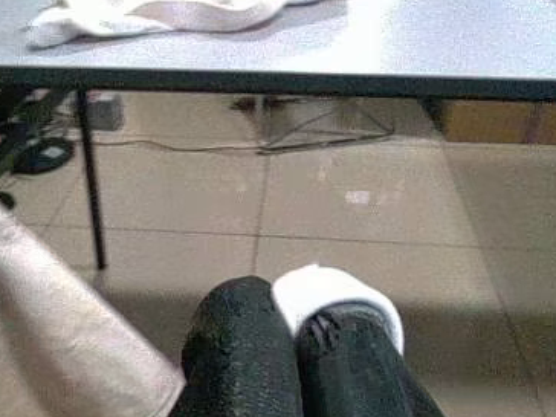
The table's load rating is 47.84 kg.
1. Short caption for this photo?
Dark gripper jaws near a table
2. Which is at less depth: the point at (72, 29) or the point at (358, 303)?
The point at (358, 303) is nearer.
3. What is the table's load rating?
47.84 kg
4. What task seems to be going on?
Handling white cloth
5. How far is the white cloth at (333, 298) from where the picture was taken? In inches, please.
Approximately 3.3 inches.
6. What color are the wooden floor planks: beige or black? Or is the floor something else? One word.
Tiled
